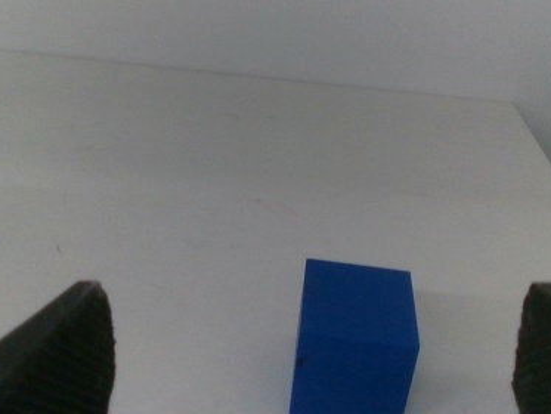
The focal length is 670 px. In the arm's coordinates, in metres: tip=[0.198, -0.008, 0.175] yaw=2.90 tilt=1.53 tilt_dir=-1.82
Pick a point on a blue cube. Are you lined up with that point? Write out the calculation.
Blue cube: pixel (356, 337)
Going straight down, the gripper lands: below the image
Error right in the image ≈ 0.030 m
Error up in the image ≈ 0.119 m
Image right, in the arm's axes = (cos(yaw), sin(yaw)) = (cos(2.90), sin(2.90)) = (-0.971, 0.239)
Image up, in the arm's axes = (-sin(yaw), cos(yaw)) = (-0.239, -0.971)
Move = error right * image right + error up * image up = 0.030 * (-0.971, 0.239) + 0.119 * (-0.239, -0.971) = (-0.058, -0.108) m
Goal = tip + move = (0.198, -0.008) + (-0.058, -0.108) = (0.140, -0.116) m
Length of the move = sqrt((-0.058)^2 + (-0.108)^2) = 0.123 m
Lined up (within 0.02 m)? 0.123 >= 0.02, so no
